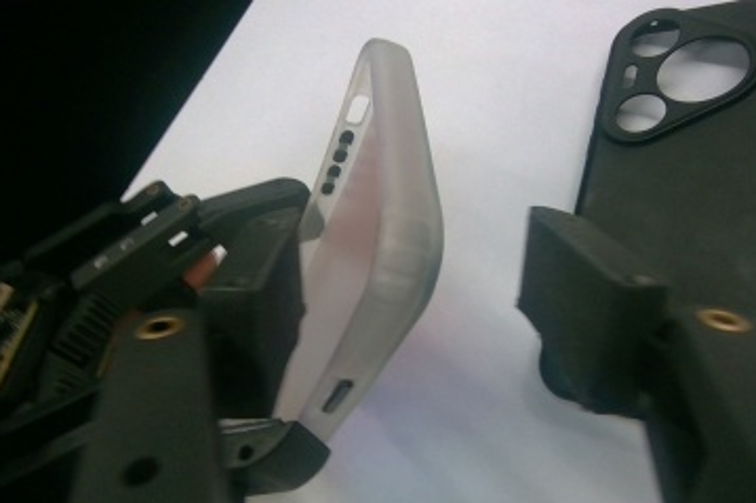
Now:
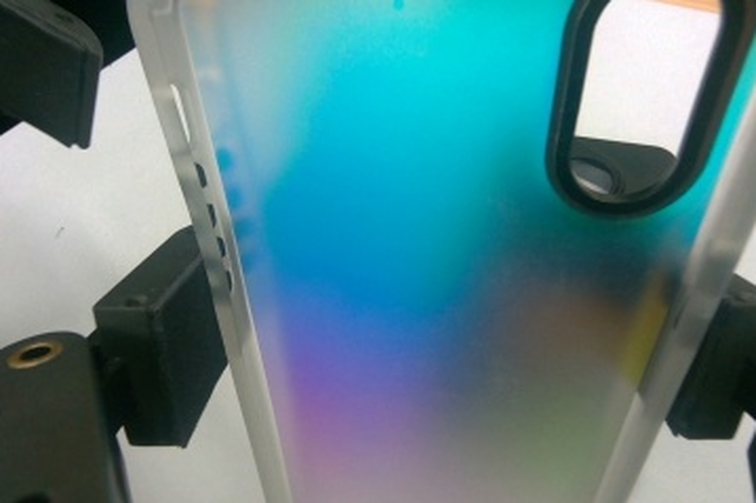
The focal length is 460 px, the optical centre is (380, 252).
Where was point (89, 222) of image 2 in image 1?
hidden
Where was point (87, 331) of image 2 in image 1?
hidden
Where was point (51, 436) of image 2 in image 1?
on the gripper
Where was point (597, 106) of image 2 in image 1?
out of view
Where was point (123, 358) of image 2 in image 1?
on the gripper
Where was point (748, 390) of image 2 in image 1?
on the gripper
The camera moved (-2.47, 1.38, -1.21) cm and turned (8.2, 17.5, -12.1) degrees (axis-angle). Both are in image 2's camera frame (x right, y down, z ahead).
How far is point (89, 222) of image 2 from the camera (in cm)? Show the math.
Match in image 1: hidden, so can't triangulate
Depth by eye: about 29.7 cm
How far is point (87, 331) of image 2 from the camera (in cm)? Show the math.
Match in image 1: hidden, so can't triangulate
Depth by eye: about 24.7 cm
